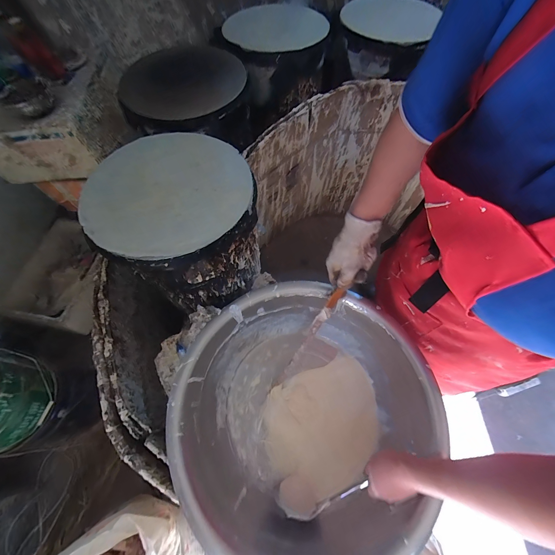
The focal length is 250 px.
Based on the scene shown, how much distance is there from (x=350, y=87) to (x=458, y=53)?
821 mm

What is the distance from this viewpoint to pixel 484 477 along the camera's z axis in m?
0.30

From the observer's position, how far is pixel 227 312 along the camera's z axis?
559 mm

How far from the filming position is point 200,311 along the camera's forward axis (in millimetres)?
707

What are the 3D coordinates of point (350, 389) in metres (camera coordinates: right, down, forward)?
(0.180, 0.277, 0.626)

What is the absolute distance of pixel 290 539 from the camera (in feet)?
1.51

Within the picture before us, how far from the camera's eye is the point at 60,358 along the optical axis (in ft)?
4.24

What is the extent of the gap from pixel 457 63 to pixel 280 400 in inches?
26.04

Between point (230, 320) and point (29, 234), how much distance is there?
4.041 ft

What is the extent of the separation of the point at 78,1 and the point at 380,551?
2.01 m

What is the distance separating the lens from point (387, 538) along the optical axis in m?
0.42

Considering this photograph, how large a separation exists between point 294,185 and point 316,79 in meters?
0.42

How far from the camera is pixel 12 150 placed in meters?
0.76

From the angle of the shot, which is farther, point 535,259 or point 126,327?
point 126,327

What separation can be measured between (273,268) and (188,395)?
1.04 meters

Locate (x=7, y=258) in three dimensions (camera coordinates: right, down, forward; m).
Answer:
(-1.176, -0.083, 1.108)

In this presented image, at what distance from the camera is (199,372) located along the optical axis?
54.4 cm

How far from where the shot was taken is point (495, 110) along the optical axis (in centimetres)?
21.3

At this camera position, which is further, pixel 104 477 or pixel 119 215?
pixel 104 477

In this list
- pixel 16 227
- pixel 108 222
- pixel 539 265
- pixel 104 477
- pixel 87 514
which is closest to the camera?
pixel 539 265

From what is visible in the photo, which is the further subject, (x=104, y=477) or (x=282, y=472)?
(x=104, y=477)

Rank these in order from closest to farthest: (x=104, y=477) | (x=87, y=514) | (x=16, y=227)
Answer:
(x=87, y=514) < (x=104, y=477) < (x=16, y=227)

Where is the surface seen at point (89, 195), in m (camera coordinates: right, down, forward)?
(-0.432, -0.189, 0.584)
